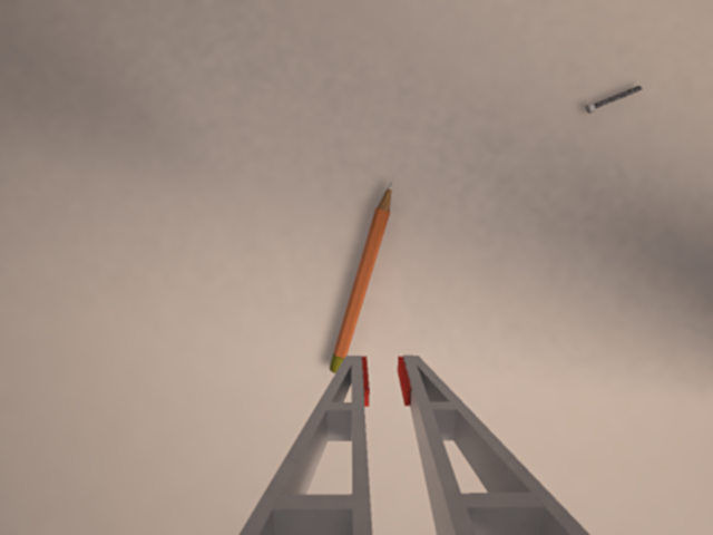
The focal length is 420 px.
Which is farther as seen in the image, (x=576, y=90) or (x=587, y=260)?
(x=587, y=260)

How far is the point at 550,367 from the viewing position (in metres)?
0.262

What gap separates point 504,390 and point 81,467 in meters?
0.307

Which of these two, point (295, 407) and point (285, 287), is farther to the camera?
point (295, 407)

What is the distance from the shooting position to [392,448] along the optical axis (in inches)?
11.24

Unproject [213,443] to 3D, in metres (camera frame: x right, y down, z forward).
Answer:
(-0.101, 0.124, 0.293)

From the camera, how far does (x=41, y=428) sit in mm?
299

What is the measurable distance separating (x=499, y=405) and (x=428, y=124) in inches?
7.15

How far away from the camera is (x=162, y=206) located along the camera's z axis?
24.8cm

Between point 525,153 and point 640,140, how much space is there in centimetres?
6.0

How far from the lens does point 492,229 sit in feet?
0.787

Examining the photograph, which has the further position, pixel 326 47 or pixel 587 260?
pixel 587 260

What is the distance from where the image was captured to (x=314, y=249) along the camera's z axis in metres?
0.250

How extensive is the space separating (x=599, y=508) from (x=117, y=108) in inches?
15.77

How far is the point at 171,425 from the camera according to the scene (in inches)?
11.47

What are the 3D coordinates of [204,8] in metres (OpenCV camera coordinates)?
(-0.079, -0.135, 0.218)

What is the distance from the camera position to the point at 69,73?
23.1 centimetres
